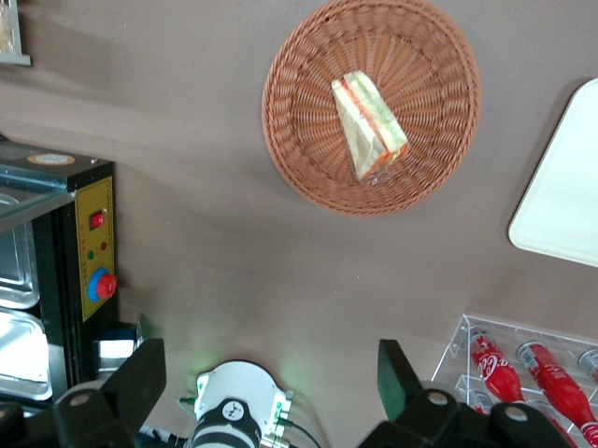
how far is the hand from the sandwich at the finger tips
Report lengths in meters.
The gap is 0.349 m.
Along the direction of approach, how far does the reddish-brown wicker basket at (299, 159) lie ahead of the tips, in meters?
0.409 m forward.
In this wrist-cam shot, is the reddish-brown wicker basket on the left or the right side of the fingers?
right
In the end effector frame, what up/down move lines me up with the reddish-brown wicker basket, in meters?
I'd say 0.092 m up.
